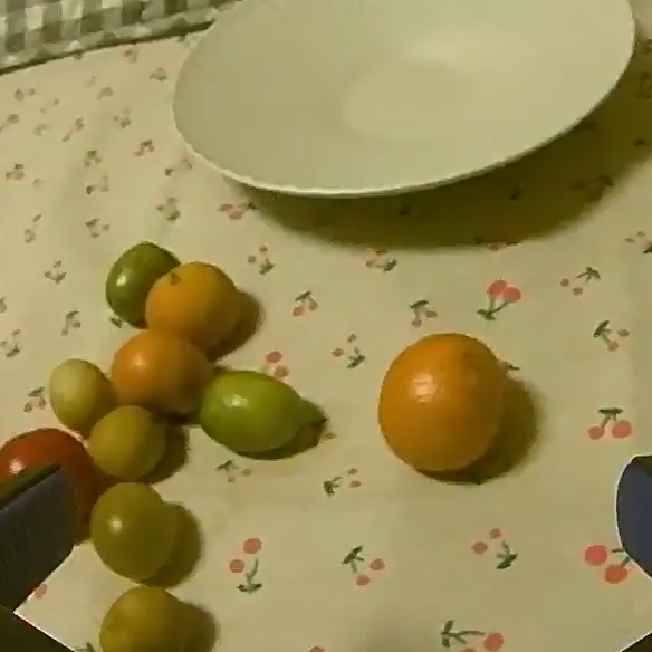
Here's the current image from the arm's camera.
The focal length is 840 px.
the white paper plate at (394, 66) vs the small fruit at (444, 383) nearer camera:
The small fruit
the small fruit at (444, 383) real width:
3.7 centimetres
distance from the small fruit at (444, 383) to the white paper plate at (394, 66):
21.9 centimetres
